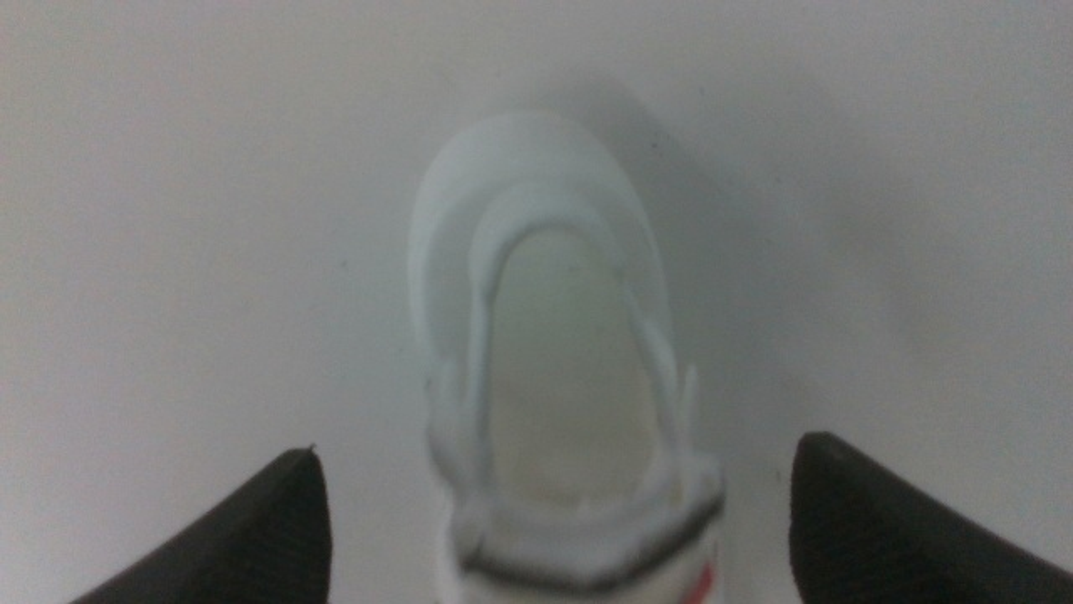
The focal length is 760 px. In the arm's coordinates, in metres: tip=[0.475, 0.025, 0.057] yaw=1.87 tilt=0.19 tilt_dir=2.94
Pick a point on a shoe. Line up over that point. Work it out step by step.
Shoe: pixel (554, 369)
Spot straight below the gripper: (538, 386)
Error right in the picture ≈ 0.003 m
Error up in the picture ≈ 0.003 m
Picture right, in the arm's axes = (cos(yaw), sin(yaw)) = (cos(1.87), sin(1.87)) = (-0.295, 0.956)
Picture up, in the arm's axes = (-sin(yaw), cos(yaw)) = (-0.956, -0.295)
Move = error right · picture right + error up · picture up = 0.003 · (-0.295, 0.956) + 0.003 · (-0.956, -0.295) = (-0.004, 0.002) m
New position = tip + move = (0.475, 0.025) + (-0.004, 0.002) = (0.471, 0.027) m
Distance to move = √((-0.004)² + 0.002²) = 0.004 m
Lined up before moving (within 0.02 m)? 0.004 < 0.02, so yes
